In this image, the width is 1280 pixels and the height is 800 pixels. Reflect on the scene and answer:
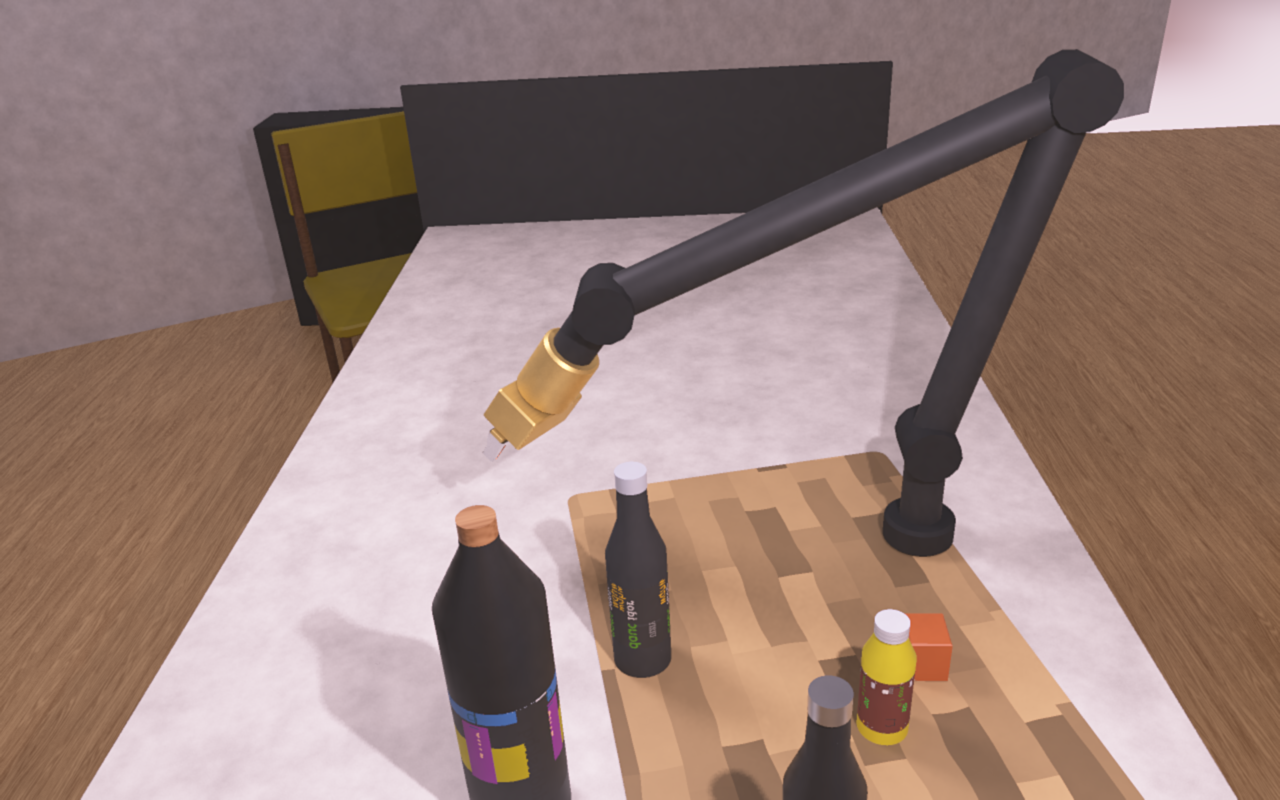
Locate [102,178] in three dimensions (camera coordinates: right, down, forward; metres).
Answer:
(-1.801, -0.742, 3.293)

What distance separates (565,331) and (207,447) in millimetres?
2155

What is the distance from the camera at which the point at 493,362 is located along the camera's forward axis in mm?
1633

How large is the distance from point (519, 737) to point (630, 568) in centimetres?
20.4

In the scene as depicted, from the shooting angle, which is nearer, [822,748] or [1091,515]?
[822,748]

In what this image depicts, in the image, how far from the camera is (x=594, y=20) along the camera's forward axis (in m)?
3.829

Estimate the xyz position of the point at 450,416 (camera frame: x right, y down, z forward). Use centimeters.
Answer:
(-28.6, 2.5, 148.2)

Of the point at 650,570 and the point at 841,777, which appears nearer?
the point at 841,777

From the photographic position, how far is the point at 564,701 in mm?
973

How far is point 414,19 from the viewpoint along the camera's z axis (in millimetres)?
3528

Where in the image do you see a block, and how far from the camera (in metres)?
(930, 646), 0.946 metres

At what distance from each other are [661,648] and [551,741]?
0.678 feet

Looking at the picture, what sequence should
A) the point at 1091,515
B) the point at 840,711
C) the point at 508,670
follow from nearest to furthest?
the point at 840,711
the point at 508,670
the point at 1091,515

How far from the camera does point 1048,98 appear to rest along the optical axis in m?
0.892

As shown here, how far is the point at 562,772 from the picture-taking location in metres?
0.833

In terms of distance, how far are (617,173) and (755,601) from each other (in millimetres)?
1331

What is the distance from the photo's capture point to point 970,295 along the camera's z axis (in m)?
1.005

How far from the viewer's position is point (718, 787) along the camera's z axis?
2.864 feet
